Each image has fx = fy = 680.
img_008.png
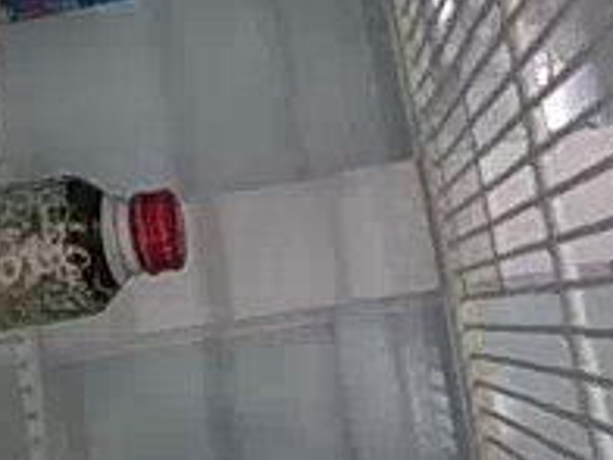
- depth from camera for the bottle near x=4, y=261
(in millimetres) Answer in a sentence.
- The bottle near x=4, y=261 appears at a camera distance of 271 mm.
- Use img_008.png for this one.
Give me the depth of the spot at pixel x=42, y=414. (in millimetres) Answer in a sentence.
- The camera is separated from the spot at pixel x=42, y=414 by 427 mm.
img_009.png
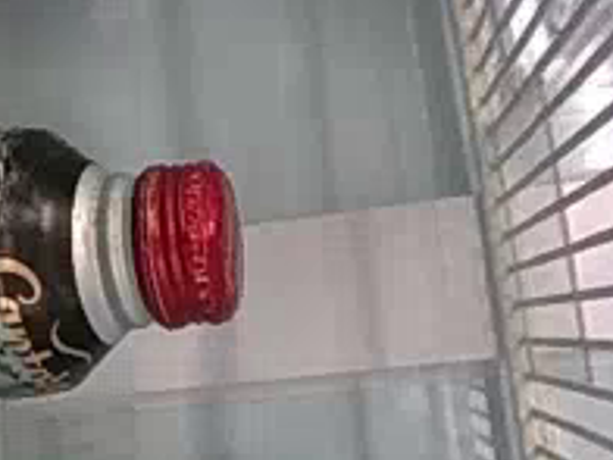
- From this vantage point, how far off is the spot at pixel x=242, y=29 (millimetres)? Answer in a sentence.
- The spot at pixel x=242, y=29 is at a depth of 392 mm.
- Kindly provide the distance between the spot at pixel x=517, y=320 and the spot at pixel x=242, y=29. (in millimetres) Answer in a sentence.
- From the spot at pixel x=517, y=320 to the spot at pixel x=242, y=29 it is 215 mm.
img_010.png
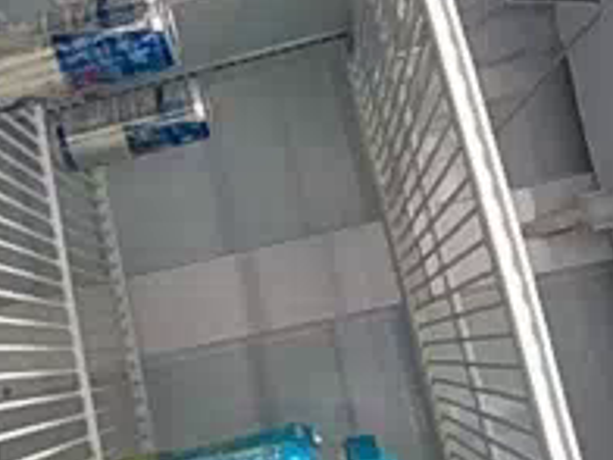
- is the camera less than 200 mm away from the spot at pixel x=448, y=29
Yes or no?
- No
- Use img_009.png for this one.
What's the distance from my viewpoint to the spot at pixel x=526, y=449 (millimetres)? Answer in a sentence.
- The camera sees the spot at pixel x=526, y=449 at a depth of 327 mm.
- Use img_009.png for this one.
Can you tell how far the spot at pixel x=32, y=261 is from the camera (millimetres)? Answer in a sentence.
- Along the camera's viewing axis, the spot at pixel x=32, y=261 is 115 mm out.
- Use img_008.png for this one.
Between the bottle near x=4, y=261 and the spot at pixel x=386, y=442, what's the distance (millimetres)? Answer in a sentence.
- The real-world distance between the bottle near x=4, y=261 and the spot at pixel x=386, y=442 is approximately 277 mm.
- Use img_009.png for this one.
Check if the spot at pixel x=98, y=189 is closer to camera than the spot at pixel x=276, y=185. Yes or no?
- Yes
